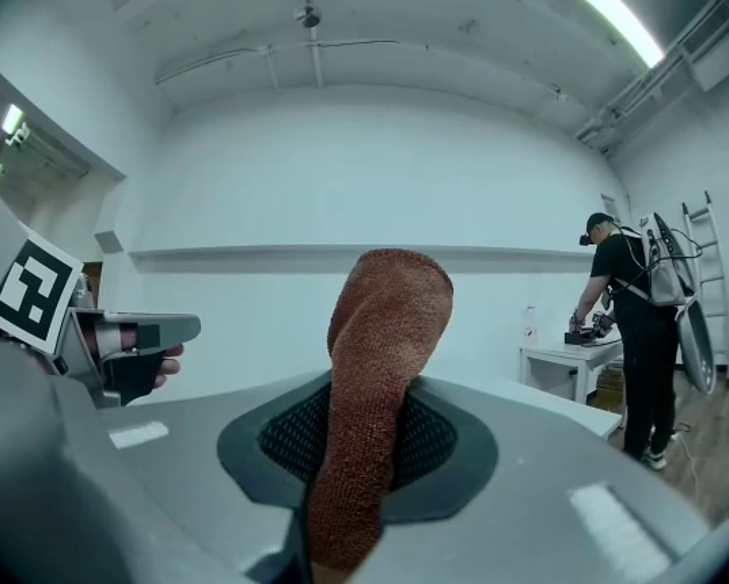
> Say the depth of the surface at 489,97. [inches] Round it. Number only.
50
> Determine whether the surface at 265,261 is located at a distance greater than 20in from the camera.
yep
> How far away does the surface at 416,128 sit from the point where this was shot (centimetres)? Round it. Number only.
126
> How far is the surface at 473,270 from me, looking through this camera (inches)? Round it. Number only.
52
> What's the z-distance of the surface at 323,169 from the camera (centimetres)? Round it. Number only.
120
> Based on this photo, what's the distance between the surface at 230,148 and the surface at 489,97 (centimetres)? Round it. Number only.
239
